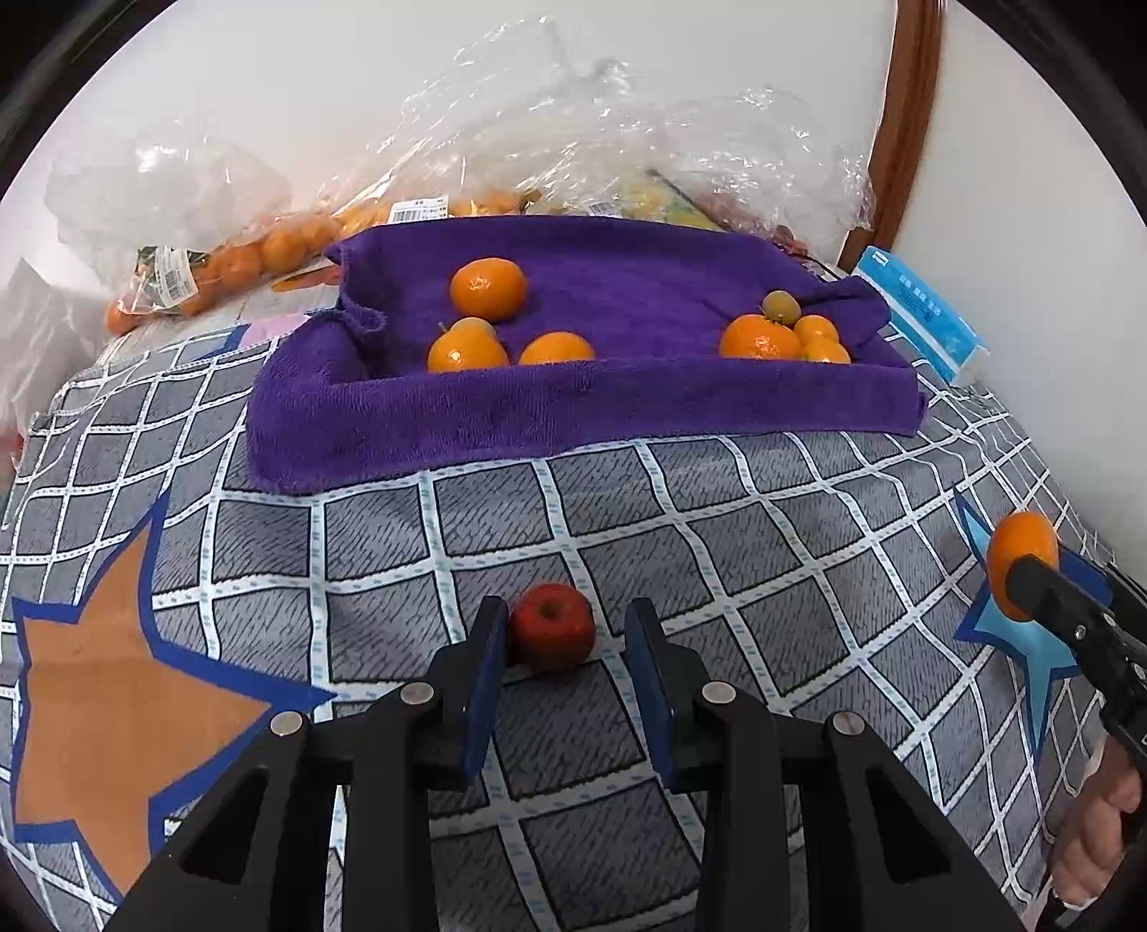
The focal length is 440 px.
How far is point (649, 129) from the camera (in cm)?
29.3
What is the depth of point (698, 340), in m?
0.238
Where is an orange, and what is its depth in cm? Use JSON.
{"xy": [487, 289], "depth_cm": 20.7}
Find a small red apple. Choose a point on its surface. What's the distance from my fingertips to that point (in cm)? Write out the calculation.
Where the fingertips would meet: at (565, 612), depth ≈ 13.1 cm
Small red apple: at (551, 619), depth ≈ 11.0 cm
Forward = object depth - fingertip depth = 11.0 - 13.1 = -2.1 cm
Right of the fingertips ≈ -0.3 cm
Down from the fingertips ≈ -0.4 cm
Distance = sqrt(forward^2 + right^2 + down^2) = sqrt((-2.1)^2 + (-0.3)^2 + (-0.4)^2) = 2.2 cm
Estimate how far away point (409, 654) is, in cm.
11.1
